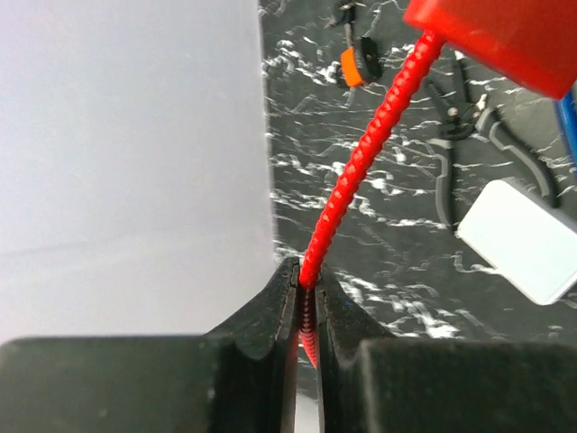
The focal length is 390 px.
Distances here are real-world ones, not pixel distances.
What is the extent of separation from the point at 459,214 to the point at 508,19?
1.168 ft

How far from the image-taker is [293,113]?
0.600 m

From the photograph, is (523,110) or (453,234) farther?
(453,234)

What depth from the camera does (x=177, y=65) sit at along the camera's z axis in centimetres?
58.0

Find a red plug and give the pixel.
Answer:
(515, 37)

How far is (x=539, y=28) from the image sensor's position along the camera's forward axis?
69 mm

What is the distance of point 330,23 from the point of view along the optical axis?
49.9 cm

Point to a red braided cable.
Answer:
(361, 153)

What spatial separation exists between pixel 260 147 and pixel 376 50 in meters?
0.285

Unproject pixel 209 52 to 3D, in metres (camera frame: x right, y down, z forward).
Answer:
(-0.119, -0.249, 0.604)

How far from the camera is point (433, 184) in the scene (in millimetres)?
415

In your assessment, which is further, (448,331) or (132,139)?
(132,139)

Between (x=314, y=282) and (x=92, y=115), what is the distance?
20.38 inches

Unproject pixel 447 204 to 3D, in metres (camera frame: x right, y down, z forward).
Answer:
(0.167, -0.013, 0.398)

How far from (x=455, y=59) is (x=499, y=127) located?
81 mm

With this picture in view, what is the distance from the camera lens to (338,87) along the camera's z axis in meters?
0.509

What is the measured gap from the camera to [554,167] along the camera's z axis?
0.314 meters

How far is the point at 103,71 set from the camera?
1.739ft

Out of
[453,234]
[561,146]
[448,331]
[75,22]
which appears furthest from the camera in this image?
[75,22]
